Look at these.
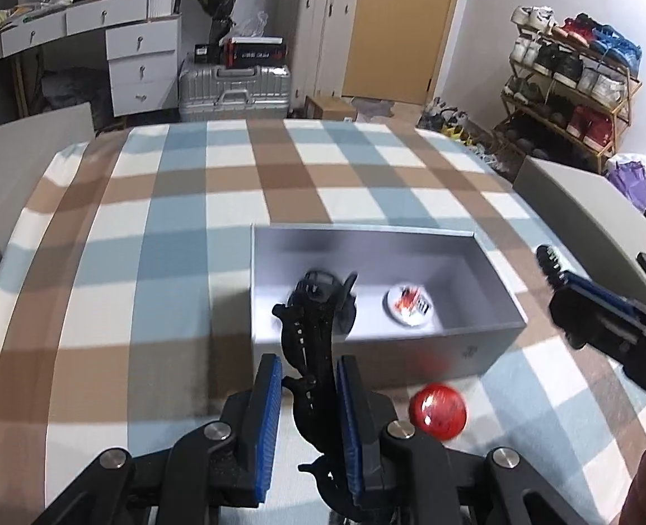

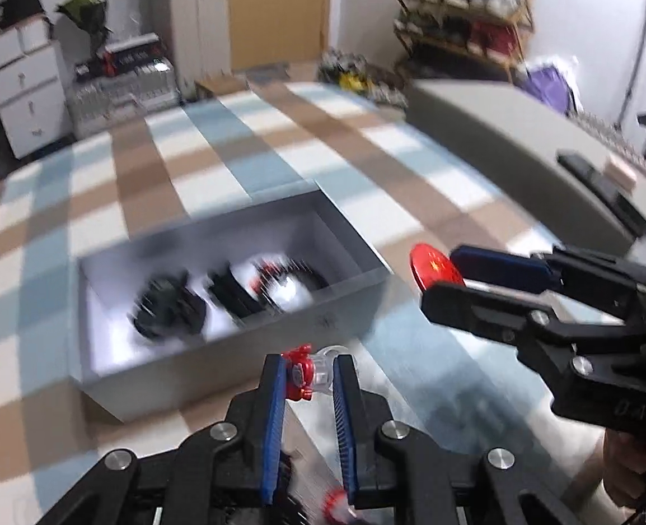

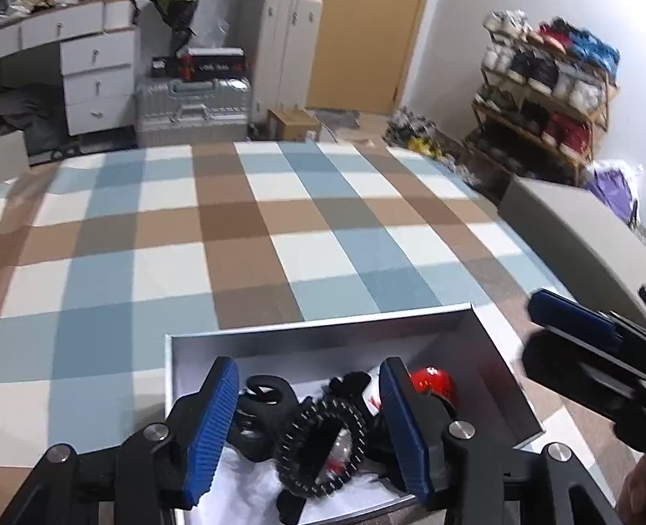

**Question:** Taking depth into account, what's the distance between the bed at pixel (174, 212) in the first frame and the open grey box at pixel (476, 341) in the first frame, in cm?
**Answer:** 30.1 centimetres

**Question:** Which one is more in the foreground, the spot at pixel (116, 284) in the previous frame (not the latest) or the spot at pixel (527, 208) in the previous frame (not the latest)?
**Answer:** the spot at pixel (116, 284) in the previous frame (not the latest)

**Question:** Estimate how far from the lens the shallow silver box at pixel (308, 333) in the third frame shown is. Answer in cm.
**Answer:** 17.5 centimetres

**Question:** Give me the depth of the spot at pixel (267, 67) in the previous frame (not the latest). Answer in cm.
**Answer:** 206.0 centimetres

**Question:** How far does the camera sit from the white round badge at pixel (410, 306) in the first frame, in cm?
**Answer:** 27.6 centimetres

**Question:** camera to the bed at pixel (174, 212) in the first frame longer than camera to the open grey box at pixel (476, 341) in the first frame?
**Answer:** yes

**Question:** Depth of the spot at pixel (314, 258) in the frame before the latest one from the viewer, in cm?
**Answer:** 27.5 centimetres

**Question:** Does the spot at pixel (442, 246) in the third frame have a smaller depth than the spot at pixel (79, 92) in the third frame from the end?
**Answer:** yes

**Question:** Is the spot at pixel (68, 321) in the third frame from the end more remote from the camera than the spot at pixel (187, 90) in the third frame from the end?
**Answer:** no

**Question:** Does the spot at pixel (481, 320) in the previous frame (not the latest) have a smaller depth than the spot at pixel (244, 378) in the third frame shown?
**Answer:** yes

